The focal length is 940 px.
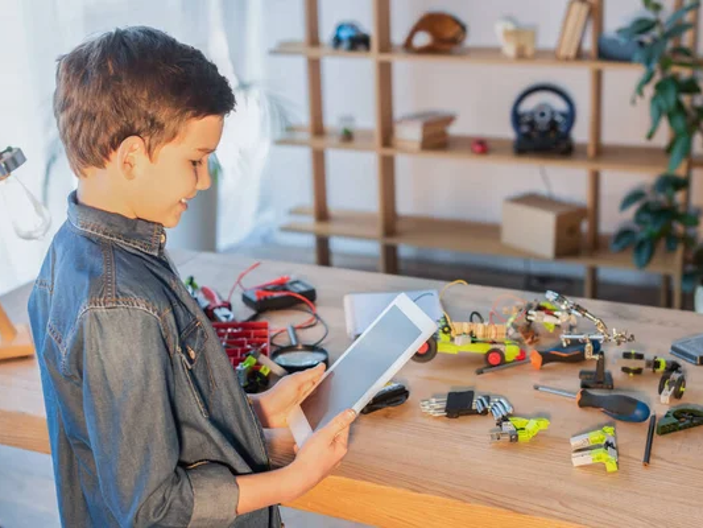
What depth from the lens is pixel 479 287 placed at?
81.6 inches

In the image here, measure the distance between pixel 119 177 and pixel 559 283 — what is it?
3256mm

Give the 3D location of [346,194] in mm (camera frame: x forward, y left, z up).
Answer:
(4703, 26, 347)

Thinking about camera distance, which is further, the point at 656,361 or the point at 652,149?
the point at 652,149

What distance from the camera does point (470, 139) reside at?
409cm

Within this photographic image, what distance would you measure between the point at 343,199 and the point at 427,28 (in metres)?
1.18

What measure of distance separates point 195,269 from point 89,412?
3.44ft

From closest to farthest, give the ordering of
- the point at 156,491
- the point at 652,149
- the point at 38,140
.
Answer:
the point at 156,491 → the point at 38,140 → the point at 652,149

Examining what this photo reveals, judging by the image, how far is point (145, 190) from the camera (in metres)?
1.25

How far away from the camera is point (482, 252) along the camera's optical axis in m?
3.90

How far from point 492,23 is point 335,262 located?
4.40 feet

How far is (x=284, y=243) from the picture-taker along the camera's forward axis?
16.1 ft

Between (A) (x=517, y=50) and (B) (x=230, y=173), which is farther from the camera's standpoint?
(B) (x=230, y=173)

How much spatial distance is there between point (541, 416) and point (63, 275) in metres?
0.79

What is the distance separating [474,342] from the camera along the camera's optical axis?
177 centimetres

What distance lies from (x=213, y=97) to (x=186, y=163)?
0.31 ft

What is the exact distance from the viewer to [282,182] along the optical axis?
4.86 metres

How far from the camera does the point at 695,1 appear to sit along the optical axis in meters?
3.30

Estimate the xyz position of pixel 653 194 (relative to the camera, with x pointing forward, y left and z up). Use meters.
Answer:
(3.66, -1.18, 0.27)

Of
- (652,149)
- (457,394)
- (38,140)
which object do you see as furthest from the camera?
(652,149)

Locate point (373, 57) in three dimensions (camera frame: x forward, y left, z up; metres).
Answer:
(3.85, -0.09, 0.84)

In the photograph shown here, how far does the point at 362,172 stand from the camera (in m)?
4.63

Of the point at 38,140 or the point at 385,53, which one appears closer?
the point at 38,140
